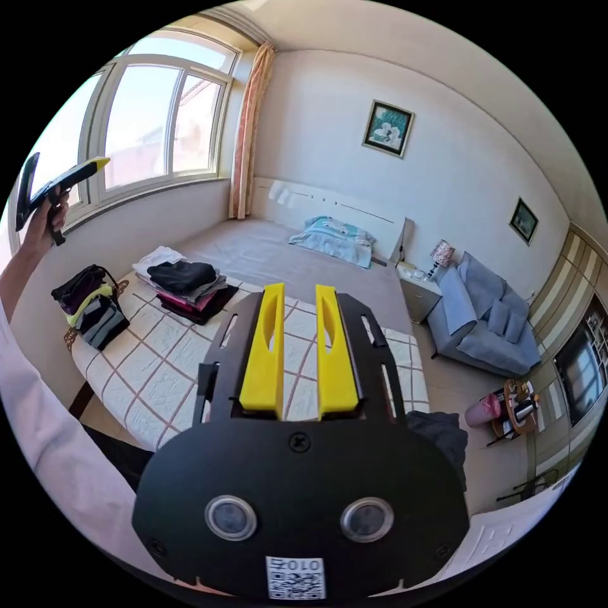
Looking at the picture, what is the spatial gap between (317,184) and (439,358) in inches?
111.25

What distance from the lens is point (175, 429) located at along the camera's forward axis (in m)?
0.444

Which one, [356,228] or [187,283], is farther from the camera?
[356,228]

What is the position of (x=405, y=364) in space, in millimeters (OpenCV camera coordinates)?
(586, 310, 887)

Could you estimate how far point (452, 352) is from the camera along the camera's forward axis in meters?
1.653

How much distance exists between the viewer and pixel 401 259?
2.226 metres

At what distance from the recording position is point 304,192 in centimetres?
208.1

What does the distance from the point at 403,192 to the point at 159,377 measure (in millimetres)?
2861

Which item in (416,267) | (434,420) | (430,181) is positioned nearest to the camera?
(434,420)

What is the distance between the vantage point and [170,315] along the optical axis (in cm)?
80.0

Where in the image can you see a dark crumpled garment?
[443, 434]

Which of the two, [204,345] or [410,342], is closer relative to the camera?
[204,345]

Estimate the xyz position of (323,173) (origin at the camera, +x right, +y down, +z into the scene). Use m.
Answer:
(0.258, -1.786, 1.893)

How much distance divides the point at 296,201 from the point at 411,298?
6.678 feet

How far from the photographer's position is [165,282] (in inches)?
27.24

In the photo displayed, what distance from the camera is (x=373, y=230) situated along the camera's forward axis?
2.108 m

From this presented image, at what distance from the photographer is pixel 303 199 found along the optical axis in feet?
6.992

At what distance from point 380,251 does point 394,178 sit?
3.338 feet
